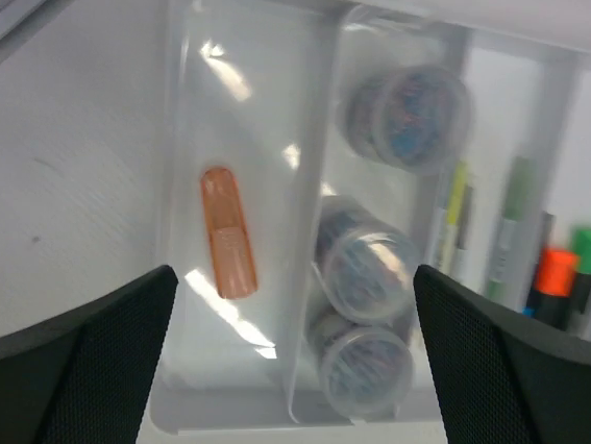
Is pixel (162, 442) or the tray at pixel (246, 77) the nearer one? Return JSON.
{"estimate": "tray at pixel (246, 77)"}
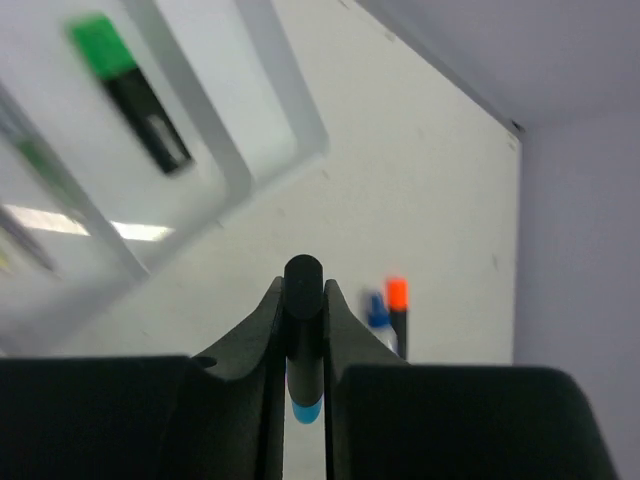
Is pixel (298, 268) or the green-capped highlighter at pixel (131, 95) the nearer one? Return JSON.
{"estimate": "pixel (298, 268)"}
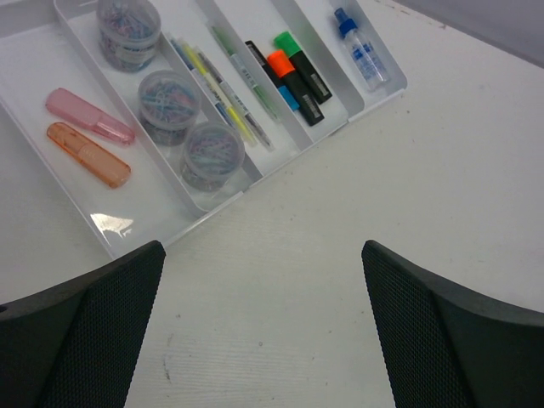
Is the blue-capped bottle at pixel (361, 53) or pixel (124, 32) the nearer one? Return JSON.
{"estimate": "pixel (124, 32)"}
